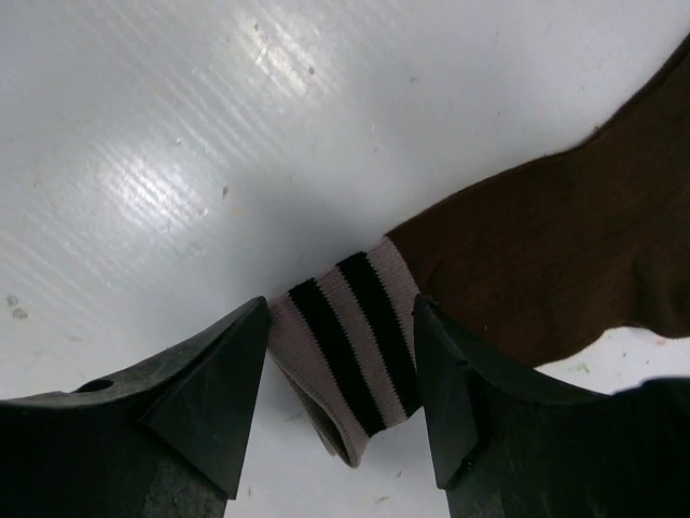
What forward distance along the approach axis separates the fingertips from the sock at [564, 248]? No need to be exact.
~3 cm
Looking at the image, how far left or right of the fingertips is the sock at [564, 248]? No need to be exact.
right 9 cm
